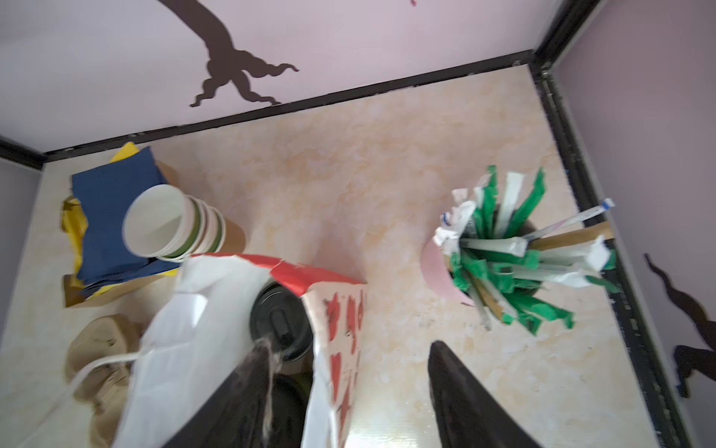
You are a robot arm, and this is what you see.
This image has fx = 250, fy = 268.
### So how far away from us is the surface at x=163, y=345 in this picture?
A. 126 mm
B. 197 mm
B. 197 mm

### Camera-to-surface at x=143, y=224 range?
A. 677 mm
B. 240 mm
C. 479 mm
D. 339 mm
D. 339 mm

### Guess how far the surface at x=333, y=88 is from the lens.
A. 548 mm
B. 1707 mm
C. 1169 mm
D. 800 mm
A. 548 mm

